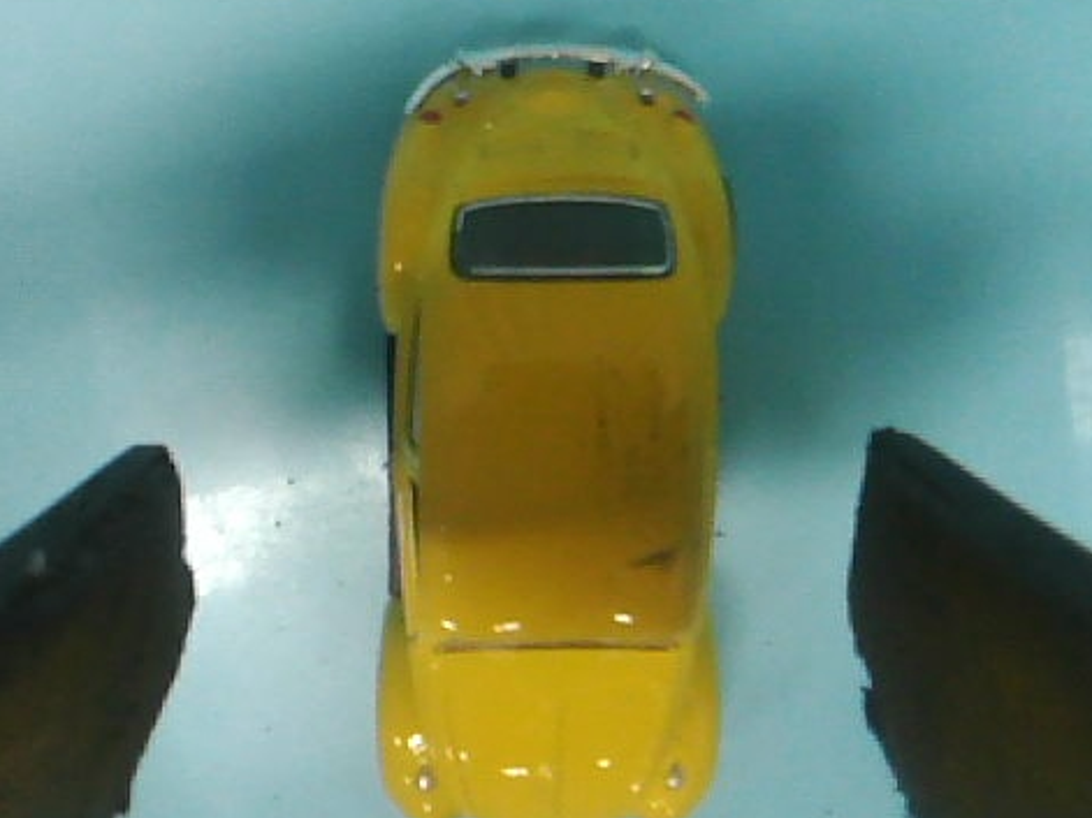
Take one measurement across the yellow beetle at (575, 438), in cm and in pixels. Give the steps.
Real size ≈ 3.7 cm
Edge pixels: (387, 438), (716, 439)
Size in pixels = sqrt((716 - 387)^2 + (439 - 438)^2) = 329 px
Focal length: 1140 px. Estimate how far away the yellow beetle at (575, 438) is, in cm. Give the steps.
Distance from the camera = focal length * real size / size in pixels = 1140 * 3.7 / 329 = 12.8 cm
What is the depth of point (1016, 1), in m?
0.16
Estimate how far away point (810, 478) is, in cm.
16.6
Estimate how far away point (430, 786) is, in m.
0.14
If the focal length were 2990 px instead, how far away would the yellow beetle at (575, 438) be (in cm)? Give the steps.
Distance from the camera = focal length * real size / size in pixels = 2990 * 3.7 / 329 = 33.6 cm
